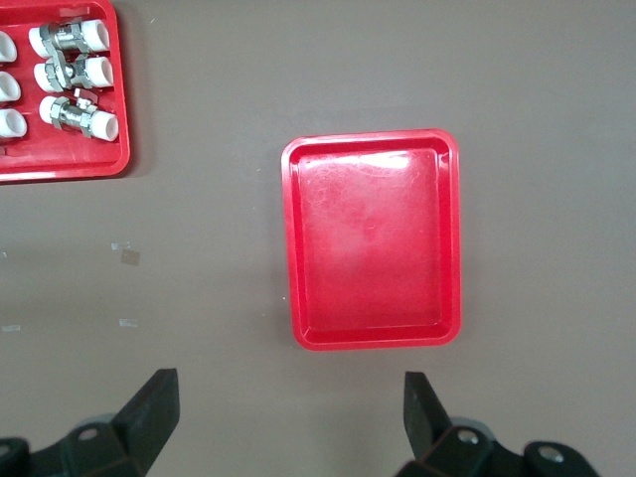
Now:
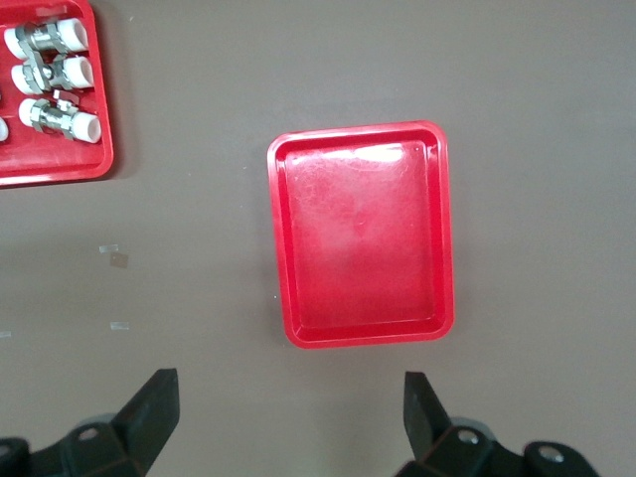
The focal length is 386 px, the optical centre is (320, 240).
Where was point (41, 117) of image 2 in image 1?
[60, 115]
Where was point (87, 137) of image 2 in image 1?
[105, 135]
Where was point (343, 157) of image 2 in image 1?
[355, 162]
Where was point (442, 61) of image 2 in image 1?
[455, 71]
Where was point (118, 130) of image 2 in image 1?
[135, 129]
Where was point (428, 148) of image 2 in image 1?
[439, 156]
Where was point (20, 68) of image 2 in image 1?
[42, 66]
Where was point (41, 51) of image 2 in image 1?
[63, 50]
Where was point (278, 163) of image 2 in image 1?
[292, 166]
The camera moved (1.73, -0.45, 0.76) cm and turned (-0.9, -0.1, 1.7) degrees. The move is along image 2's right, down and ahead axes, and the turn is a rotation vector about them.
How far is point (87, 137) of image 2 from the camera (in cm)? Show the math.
Match in image 1: (105, 135)
Lens distortion: small
Corrected for the turn = (105, 135) rotated by (0.9, 0.1, -1.7) degrees = (102, 135)
Disparity in x = 102 − 87 = 15 px
Pixels from centre = 102 − 320 = -218 px
Depth = (focal length × move right − pixels from centre × move ahead) ÷ disparity = (386 × 1.73 − (-218) × 0.76) ÷ 15 = (667.78 − (-165.68)) ÷ 15 = 833.46 ÷ 15 = 55.6 cm
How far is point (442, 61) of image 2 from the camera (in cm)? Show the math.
Match in image 1: (455, 71)
Lens distortion: small
Corrected for the turn = (455, 71) rotated by (0.9, 0.1, -1.7) degrees = (452, 60)
Disparity in x = 452 − 442 = 10 px
Pixels from centre = 452 − 320 = 132 px
Depth = (focal length × move right − pixels from centre × move ahead) ÷ disparity = (386 × 1.73 − 132 × 0.76) ÷ 10 = (667.78 − 100.32) ÷ 10 = 567.46 ÷ 10 = 56.7 cm
